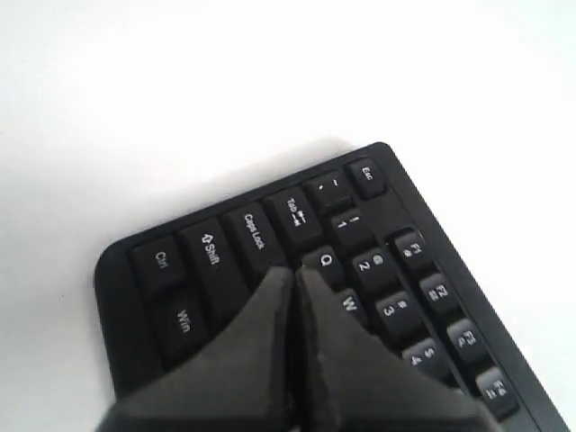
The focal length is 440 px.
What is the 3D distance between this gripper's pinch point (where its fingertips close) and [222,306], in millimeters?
53

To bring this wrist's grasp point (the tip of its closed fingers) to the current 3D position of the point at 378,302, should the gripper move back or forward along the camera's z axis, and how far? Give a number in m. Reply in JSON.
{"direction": "forward", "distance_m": 0.052}

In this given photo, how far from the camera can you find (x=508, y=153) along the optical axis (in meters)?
0.241

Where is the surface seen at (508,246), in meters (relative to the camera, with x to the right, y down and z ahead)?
(0.107, 0.023, 0.216)

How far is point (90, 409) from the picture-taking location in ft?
0.532

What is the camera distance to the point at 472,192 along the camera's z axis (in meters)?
0.226

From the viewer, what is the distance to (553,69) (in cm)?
27.6

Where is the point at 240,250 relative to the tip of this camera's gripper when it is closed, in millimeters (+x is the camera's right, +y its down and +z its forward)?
(-20, -13, 56)

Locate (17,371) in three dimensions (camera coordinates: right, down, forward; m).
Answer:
(-0.099, 0.064, 0.165)

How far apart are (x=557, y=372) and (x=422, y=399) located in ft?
0.578

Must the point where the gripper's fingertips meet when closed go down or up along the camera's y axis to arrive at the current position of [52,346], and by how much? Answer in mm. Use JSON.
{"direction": "down", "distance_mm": 23}

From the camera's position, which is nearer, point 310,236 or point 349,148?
point 310,236

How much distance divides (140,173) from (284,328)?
141mm

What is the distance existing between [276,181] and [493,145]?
12.7 cm

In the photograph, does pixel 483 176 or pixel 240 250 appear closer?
pixel 240 250

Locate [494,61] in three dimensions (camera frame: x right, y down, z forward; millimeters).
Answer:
(125, -82, 269)

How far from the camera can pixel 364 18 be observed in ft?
0.879

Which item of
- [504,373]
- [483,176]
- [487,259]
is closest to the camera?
[504,373]

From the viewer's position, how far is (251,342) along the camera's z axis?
0.254 feet

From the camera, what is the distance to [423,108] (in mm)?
245

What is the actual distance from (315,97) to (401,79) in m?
0.054

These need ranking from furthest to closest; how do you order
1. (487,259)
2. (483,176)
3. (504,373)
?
(483,176) → (487,259) → (504,373)

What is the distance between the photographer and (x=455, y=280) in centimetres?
18.2

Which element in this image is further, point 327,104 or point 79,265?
point 327,104

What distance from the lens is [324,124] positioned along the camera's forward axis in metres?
0.231

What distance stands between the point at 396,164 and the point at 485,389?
0.321ft

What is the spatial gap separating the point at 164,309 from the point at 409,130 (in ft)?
0.503
